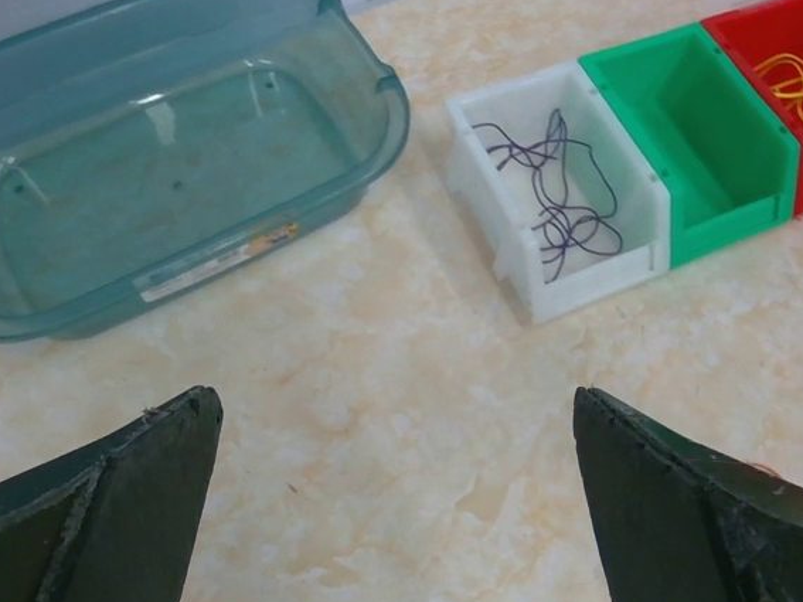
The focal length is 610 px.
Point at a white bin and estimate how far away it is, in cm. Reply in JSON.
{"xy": [514, 105], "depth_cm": 49.3}
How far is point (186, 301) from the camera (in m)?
0.483
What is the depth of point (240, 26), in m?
0.549
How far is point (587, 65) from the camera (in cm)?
48.8
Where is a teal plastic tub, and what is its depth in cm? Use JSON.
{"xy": [119, 152], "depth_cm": 53.5}
